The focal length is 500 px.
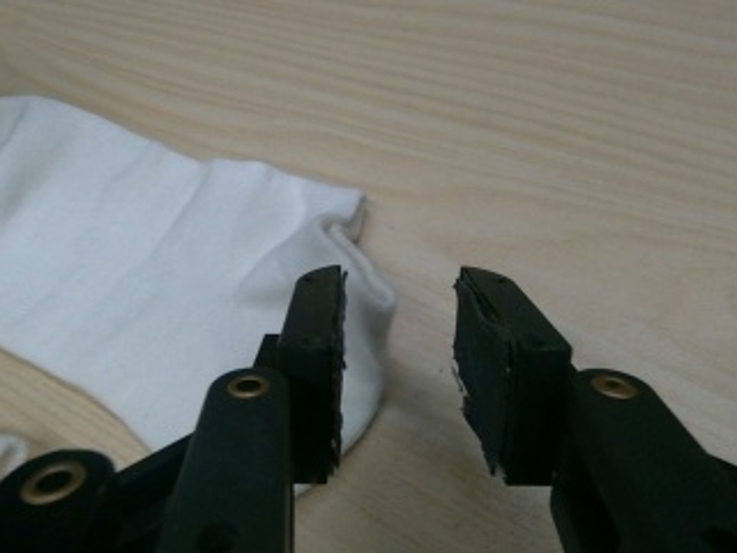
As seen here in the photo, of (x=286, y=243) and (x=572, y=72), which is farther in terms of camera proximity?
(x=572, y=72)

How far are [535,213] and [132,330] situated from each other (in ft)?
0.400

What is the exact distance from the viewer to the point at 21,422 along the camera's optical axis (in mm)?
129

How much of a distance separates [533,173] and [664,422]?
11.0cm

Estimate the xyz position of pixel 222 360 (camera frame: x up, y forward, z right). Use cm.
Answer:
(-2.0, 11.8, -3.5)

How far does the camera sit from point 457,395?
4.91 inches

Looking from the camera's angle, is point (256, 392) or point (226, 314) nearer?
point (256, 392)

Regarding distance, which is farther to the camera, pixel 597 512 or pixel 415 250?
pixel 415 250

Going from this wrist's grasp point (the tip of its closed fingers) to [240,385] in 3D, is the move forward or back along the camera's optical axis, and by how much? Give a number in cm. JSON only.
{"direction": "back", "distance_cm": 4.3}

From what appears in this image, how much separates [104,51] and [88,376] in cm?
15.1

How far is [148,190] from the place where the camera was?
16.4 centimetres

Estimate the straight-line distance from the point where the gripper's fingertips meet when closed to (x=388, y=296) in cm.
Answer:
2.3

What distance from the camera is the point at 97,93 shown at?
197 mm

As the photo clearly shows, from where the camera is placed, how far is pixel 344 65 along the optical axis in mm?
194

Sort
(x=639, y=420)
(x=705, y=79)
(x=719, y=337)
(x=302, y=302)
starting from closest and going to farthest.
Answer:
(x=639, y=420) < (x=302, y=302) < (x=719, y=337) < (x=705, y=79)

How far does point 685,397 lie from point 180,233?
14.2 centimetres

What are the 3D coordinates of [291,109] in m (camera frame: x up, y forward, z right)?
(0.062, 0.184, -0.029)

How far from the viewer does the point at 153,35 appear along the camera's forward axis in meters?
0.214

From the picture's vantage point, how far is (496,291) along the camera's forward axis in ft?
0.292

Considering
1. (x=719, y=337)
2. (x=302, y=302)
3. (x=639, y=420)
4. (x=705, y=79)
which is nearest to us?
(x=639, y=420)

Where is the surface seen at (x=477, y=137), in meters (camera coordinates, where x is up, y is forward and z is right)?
(0.047, 0.169, 0.037)

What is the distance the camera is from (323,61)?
0.196 meters

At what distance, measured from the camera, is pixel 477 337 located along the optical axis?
86 mm

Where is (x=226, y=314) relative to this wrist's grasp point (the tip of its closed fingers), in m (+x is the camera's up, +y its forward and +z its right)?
(-0.003, 0.016, -0.043)

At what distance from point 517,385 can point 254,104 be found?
153 mm

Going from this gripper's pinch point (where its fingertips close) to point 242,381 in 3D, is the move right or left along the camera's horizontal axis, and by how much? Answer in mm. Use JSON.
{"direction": "left", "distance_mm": 24}

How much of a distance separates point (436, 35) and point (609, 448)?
7.18 inches
